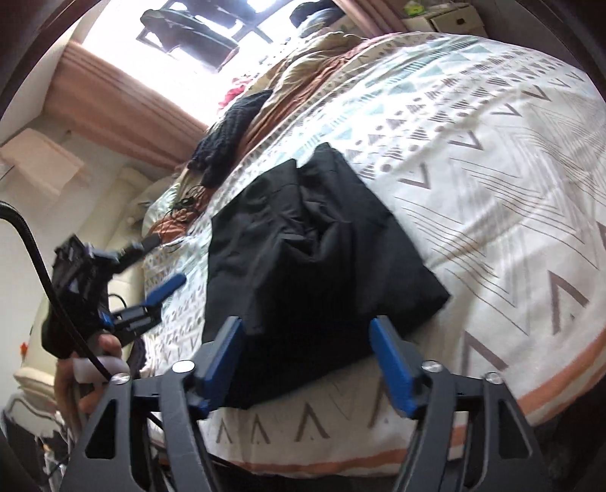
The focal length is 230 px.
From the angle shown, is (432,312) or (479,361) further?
(432,312)

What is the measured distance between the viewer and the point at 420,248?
7.08 inches

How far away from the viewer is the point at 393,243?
0.18 m

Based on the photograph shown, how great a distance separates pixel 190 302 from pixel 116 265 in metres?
0.36

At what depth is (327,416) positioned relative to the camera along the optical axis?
0.17 metres

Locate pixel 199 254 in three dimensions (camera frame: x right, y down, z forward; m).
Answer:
(-0.313, -0.021, 0.650)

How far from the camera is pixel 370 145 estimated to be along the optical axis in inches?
11.90

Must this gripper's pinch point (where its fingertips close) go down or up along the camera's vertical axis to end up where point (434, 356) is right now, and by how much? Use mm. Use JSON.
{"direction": "down", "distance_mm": 28}

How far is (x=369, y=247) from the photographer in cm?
18.5

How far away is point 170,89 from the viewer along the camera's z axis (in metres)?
1.17

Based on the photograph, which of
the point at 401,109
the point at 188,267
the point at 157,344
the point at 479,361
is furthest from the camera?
the point at 188,267

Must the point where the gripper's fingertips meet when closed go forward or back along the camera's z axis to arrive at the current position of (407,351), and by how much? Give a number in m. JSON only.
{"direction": "back", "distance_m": 0.048}

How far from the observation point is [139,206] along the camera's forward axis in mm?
1233

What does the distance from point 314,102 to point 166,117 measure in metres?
1.31

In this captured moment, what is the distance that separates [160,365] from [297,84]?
1057 millimetres

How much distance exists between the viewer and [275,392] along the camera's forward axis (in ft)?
0.67

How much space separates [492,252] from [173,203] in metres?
1.33

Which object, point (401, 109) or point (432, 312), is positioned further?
point (401, 109)

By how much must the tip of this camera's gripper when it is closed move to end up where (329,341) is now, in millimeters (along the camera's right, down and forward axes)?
(19, 28, 52)

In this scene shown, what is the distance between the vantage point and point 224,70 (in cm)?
144.6

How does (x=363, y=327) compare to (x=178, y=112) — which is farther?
(x=178, y=112)

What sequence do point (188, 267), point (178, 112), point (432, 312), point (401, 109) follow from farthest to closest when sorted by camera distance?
point (178, 112) → point (188, 267) → point (401, 109) → point (432, 312)

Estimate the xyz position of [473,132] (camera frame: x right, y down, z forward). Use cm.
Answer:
(19.1, -14.7, 18.2)

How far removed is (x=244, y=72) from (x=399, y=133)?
6.491 feet

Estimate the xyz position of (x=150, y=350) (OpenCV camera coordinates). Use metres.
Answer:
(-0.480, 0.276, 0.576)

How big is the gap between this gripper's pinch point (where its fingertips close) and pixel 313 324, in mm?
56

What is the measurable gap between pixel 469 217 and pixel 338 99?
0.49 m
